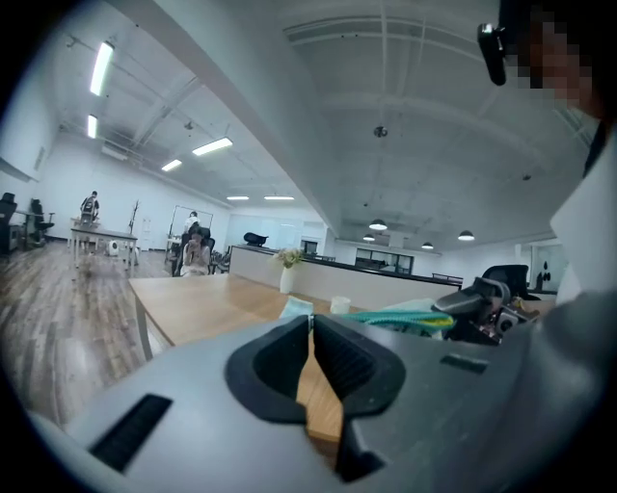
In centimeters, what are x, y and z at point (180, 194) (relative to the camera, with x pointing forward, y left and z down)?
(404.8, 460.8, -183.7)

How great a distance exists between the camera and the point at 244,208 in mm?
5909

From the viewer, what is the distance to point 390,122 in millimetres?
1977

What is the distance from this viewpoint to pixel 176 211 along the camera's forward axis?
333.1 cm

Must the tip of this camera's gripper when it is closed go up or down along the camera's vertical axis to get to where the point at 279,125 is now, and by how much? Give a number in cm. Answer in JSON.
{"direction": "up", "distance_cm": 136.5}

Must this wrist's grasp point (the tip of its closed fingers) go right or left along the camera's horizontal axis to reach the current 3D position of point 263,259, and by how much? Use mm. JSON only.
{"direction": "left", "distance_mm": 362}

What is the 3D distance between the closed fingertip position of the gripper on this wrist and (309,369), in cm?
34.0

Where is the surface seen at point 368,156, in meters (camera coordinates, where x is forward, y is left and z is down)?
(3.008, -1.417, -2.118)

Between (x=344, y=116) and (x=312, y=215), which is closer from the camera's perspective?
(x=344, y=116)

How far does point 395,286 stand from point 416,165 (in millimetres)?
3578

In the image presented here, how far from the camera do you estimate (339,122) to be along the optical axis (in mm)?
2276

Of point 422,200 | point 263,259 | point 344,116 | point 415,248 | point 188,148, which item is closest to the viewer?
point 263,259

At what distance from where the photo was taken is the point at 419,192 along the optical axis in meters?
3.696

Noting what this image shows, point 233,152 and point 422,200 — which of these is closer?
point 233,152

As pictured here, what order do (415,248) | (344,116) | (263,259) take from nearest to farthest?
1. (263,259)
2. (344,116)
3. (415,248)

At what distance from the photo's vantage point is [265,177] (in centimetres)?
465.9

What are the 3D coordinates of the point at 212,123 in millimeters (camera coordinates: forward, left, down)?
(2335, 2181, -2749)

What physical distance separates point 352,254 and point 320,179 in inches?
159.77

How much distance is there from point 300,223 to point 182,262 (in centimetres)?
417.7

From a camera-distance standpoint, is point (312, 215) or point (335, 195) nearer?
point (335, 195)

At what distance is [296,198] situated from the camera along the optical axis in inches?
216.87

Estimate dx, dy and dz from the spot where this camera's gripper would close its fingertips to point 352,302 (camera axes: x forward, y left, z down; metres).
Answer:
(0.774, -0.271, 0.322)

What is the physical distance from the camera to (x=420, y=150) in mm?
2337

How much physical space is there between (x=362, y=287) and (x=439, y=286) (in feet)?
1.664

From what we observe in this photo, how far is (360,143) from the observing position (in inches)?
106.58

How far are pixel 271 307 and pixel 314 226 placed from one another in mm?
4970

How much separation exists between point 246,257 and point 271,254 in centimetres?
24.3
